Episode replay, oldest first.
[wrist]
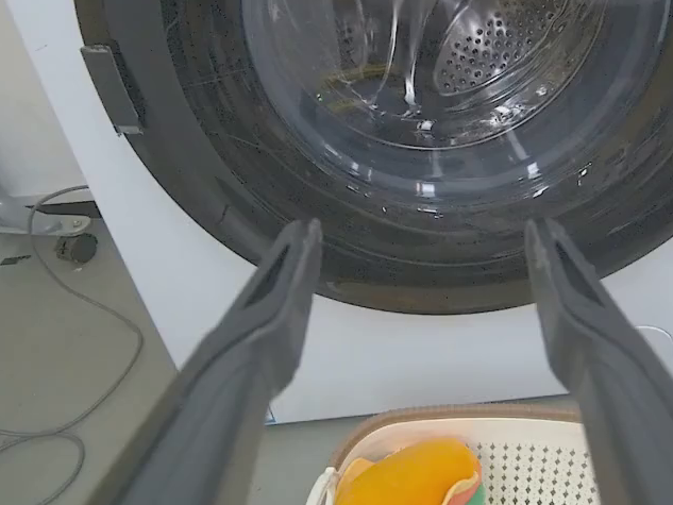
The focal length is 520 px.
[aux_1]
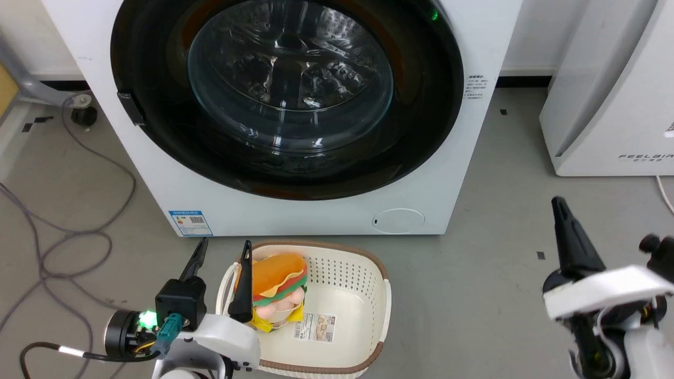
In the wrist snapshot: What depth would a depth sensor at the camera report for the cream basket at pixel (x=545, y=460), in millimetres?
492

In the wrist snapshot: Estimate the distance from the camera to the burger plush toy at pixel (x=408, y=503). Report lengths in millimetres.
429

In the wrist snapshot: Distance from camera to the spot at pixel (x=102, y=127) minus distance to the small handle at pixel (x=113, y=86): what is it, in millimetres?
56

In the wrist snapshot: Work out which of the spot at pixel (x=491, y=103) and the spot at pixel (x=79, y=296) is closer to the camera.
spot at pixel (x=491, y=103)

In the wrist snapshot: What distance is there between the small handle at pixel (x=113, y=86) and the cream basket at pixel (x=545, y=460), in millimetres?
483

